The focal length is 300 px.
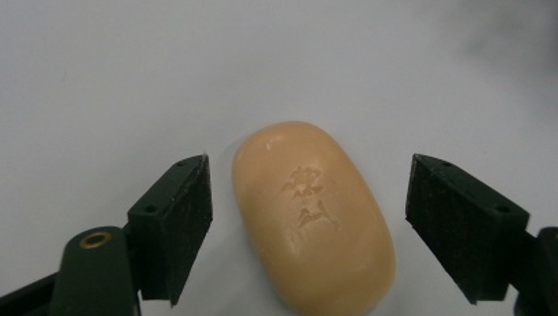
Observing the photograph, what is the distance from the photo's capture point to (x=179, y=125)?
0.585 feet

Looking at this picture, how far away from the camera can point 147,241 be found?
0.066 meters

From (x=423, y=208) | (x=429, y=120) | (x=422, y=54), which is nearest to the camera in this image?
(x=423, y=208)

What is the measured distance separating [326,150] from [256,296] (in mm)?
76

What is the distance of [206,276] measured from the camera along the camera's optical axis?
0.464ft

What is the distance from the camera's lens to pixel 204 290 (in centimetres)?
13.9

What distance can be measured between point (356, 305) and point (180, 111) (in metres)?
0.142

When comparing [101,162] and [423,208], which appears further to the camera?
[101,162]

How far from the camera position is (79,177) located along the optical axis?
6.40 inches

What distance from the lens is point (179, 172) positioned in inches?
3.38

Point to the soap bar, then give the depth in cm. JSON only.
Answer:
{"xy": [312, 215], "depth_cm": 12.9}

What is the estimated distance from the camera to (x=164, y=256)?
6.7cm

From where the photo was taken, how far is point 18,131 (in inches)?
6.90

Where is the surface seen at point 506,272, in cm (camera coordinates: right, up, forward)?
(5.2, -2.6, 6.8)

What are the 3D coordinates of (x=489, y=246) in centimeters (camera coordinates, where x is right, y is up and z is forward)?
(4.8, -2.0, 6.7)

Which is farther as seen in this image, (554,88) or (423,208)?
(554,88)

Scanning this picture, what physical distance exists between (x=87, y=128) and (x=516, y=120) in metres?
0.262

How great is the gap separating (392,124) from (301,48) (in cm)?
8.2
